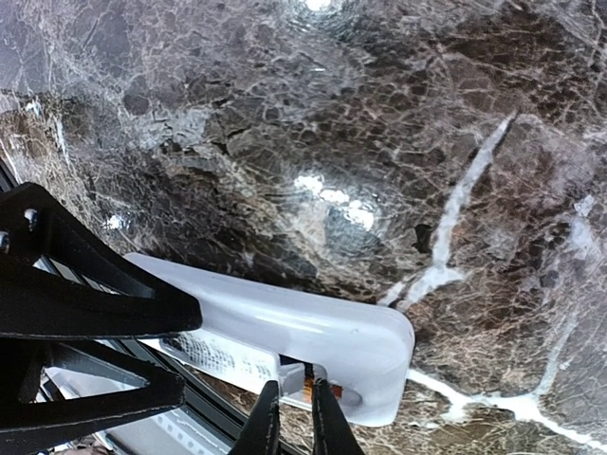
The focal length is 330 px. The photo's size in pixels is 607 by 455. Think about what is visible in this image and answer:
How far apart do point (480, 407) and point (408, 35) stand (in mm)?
124

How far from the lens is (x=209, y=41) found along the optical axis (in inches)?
3.52

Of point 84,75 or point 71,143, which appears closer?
point 84,75

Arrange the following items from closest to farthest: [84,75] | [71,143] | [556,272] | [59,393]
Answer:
1. [556,272]
2. [84,75]
3. [71,143]
4. [59,393]

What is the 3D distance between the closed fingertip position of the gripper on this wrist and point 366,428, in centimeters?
5.7

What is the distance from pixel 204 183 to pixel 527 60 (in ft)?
0.34

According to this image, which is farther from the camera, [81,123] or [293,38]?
[81,123]

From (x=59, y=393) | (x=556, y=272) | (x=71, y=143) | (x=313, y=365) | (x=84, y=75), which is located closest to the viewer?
(x=556, y=272)

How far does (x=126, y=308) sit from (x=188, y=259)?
2.12 inches

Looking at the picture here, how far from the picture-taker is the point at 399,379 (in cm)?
8.4

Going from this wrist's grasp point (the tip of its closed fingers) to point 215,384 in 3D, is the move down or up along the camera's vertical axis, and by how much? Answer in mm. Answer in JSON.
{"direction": "down", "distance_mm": 34}

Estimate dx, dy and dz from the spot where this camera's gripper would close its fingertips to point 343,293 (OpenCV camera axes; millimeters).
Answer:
(15, -31, 8)

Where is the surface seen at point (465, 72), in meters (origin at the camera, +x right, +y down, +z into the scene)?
(0.041, -0.037, 0.064)

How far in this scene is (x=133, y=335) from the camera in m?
0.08

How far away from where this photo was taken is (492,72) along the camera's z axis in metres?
0.06

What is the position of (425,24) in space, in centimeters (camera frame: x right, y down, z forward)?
(3.2, -4.9, 6.3)

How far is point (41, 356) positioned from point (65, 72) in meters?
0.14

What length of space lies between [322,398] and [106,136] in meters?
0.14

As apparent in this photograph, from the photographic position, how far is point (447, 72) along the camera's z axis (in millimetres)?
66

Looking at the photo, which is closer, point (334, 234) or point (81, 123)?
point (334, 234)

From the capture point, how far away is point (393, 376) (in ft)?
0.27

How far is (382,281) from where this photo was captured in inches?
3.72

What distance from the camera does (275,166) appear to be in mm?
96

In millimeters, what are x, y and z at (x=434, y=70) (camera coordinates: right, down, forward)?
(34, -38, 67)

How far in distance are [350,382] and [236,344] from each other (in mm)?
37

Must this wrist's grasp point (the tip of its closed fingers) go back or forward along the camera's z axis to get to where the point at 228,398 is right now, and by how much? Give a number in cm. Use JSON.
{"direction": "forward", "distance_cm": 6.7}

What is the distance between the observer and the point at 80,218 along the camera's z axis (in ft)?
0.54
